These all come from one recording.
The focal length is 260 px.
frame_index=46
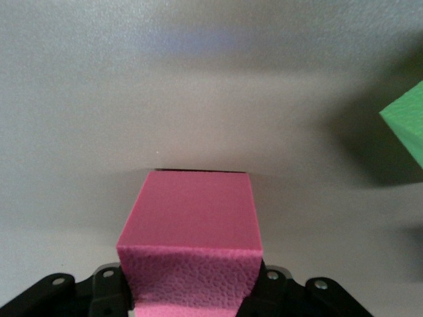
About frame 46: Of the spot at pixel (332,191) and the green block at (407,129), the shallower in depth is the green block at (407,129).
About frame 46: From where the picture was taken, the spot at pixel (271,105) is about 13.6 cm away.
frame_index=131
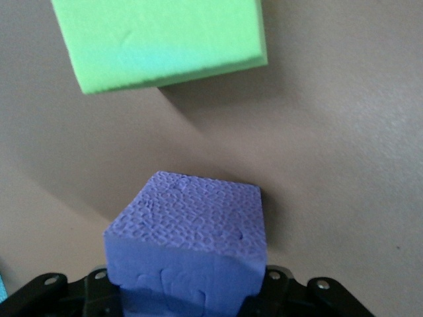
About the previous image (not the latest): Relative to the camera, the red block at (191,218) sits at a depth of 12.1 cm.
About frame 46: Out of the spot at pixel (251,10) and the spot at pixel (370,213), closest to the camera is the spot at pixel (251,10).
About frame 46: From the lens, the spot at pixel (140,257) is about 11.0 cm away.
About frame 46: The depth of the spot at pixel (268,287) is 10.5 cm.
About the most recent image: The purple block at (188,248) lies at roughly 8.8 cm from the camera.
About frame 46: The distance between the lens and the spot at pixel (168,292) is 11.9 cm.
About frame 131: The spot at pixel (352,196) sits 13.5 cm from the camera.
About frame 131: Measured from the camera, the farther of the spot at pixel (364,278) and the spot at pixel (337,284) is the spot at pixel (364,278).
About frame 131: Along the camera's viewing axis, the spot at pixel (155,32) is 7.1 cm out.
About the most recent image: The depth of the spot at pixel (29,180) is 18.2 cm.
